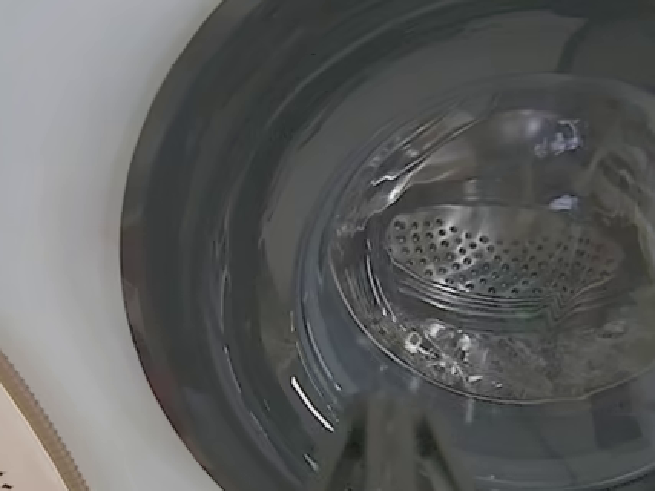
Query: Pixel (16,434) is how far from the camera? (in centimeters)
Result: 50.9 cm
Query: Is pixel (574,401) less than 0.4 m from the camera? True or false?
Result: False
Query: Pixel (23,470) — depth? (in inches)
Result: 20.5 in
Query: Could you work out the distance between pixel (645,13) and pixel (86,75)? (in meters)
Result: 0.303 m
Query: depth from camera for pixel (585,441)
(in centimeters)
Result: 51.6 cm
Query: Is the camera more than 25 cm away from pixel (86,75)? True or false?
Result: True
